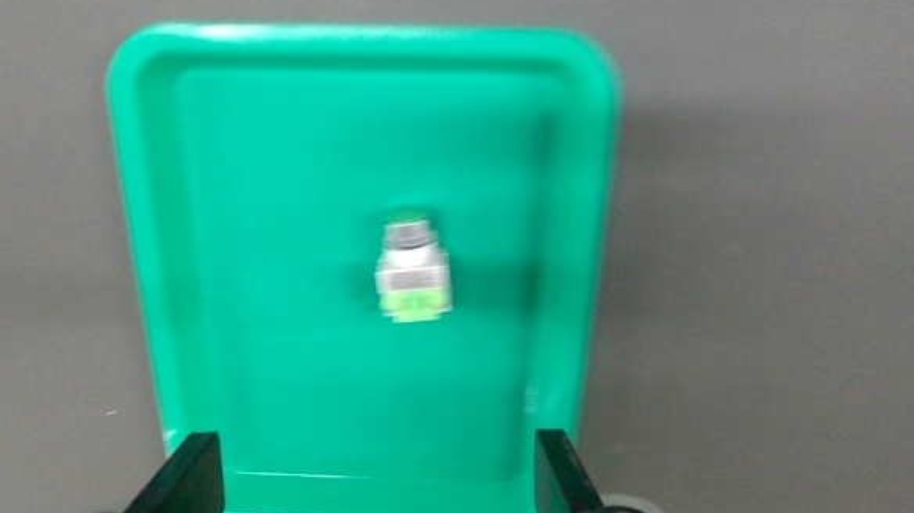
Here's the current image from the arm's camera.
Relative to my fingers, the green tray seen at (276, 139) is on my left.
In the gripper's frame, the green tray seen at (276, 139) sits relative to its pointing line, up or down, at 11 cm up.
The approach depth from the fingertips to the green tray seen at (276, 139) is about 19 cm.
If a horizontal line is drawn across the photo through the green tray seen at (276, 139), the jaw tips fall below it.
